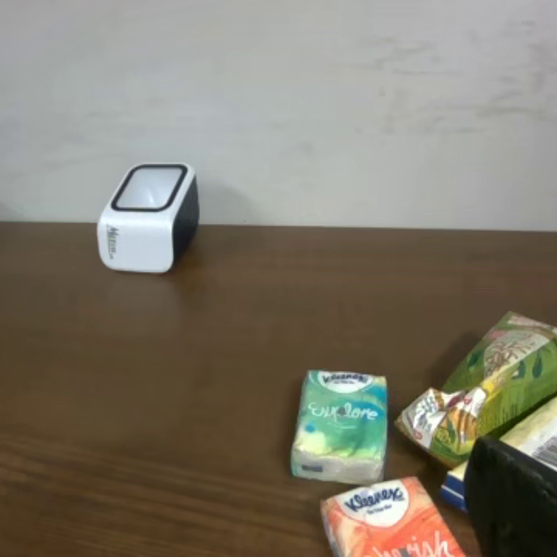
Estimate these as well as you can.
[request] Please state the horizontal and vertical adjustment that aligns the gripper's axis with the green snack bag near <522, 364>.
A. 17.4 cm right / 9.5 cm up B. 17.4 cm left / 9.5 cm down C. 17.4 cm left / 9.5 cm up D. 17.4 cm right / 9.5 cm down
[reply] D.
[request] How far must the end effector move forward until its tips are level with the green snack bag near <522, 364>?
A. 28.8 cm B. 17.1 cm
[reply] B.
